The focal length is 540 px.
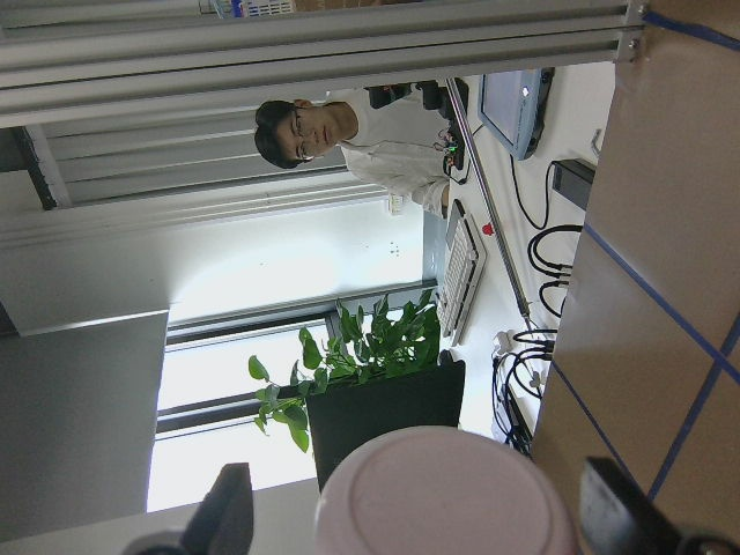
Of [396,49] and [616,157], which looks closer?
[396,49]

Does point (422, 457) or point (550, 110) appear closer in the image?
point (422, 457)

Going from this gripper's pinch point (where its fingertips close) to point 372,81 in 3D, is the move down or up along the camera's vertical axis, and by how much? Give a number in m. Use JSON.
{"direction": "up", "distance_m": 0.230}

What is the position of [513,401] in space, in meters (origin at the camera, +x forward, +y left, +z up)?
(1.149, -0.302, -0.265)

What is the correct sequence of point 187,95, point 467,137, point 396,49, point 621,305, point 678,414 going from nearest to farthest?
1. point 187,95
2. point 396,49
3. point 678,414
4. point 621,305
5. point 467,137

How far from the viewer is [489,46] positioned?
477mm

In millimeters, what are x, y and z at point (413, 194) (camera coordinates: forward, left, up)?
(1777, -135, 273)

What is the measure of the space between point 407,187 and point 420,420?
0.874 meters

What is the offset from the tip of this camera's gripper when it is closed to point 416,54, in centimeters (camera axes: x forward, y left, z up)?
(30.8, -2.7, 25.2)

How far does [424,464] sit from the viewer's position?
125 mm

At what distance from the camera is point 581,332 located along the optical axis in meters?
0.718

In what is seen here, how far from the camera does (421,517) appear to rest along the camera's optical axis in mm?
112

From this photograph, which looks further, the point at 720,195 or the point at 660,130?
the point at 660,130

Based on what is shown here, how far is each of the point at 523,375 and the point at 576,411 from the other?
29.8cm

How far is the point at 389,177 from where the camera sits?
68.40 inches

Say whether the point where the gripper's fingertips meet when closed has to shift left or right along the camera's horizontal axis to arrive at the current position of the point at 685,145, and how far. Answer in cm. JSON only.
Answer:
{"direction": "right", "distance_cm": 27.1}

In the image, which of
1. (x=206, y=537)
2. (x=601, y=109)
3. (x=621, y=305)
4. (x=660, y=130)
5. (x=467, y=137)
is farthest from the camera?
(x=467, y=137)

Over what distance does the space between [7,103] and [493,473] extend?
1.521ft

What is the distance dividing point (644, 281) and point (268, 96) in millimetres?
426

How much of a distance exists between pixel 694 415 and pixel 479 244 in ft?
2.377

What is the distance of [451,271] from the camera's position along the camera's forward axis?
4.532ft

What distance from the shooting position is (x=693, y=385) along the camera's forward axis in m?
0.524

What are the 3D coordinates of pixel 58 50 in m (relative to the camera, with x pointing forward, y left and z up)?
(0.406, 0.238, 0.172)

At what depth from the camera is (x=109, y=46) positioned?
0.411m

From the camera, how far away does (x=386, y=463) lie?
0.125 metres

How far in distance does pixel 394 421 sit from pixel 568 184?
1.909 ft

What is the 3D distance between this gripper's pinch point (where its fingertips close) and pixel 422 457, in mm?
37
